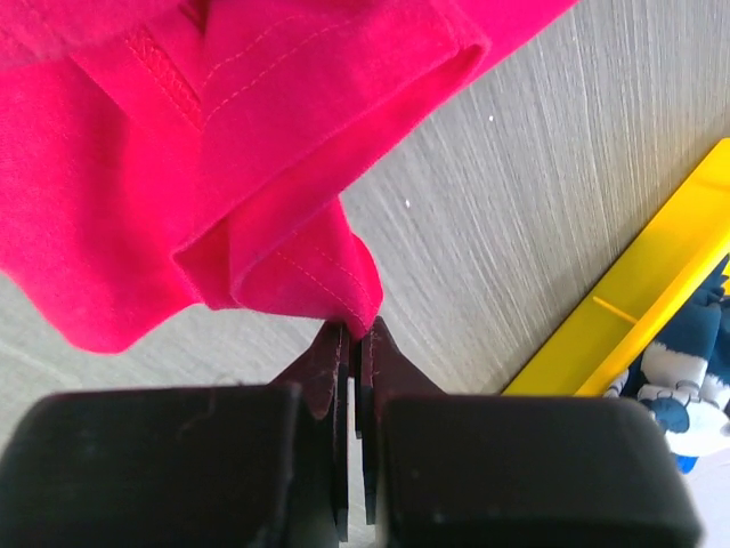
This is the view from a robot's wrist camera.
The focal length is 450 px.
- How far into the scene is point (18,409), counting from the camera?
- 34 mm
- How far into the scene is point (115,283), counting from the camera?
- 149 mm
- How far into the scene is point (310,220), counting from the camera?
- 116 mm
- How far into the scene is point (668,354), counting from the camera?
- 308 mm
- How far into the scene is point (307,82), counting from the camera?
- 98 mm
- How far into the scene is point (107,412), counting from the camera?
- 34 mm
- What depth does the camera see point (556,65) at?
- 244 mm
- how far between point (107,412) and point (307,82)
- 84 mm
